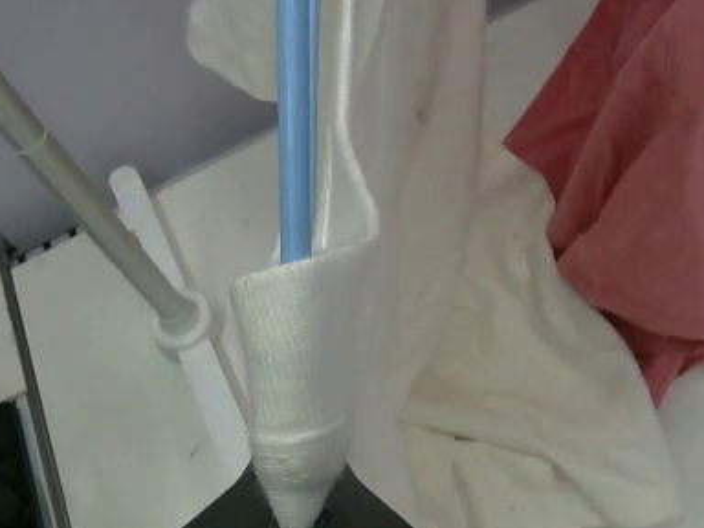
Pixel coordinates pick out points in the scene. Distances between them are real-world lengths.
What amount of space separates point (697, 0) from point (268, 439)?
0.29 meters

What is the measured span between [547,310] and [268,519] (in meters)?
0.46

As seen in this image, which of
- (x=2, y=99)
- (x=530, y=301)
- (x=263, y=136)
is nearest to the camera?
(x=2, y=99)

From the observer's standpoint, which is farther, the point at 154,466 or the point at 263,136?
the point at 263,136

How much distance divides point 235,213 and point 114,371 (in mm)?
180

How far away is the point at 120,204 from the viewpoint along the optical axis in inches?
26.41

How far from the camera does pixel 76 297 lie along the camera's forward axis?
25.91 inches

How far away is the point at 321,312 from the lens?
92 millimetres

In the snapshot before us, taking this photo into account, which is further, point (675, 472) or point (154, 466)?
point (154, 466)

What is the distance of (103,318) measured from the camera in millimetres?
641

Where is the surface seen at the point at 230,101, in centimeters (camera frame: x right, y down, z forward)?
(-12.0, -15.7, 71.4)

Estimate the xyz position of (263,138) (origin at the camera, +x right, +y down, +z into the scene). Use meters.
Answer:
(-0.088, -0.122, 0.715)

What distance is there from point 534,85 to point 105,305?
43.5 centimetres

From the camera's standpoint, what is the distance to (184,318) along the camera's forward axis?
1.903ft

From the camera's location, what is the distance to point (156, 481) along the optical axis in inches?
21.80

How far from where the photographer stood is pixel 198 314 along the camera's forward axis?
1.932 ft

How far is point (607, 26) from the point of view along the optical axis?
0.66 metres
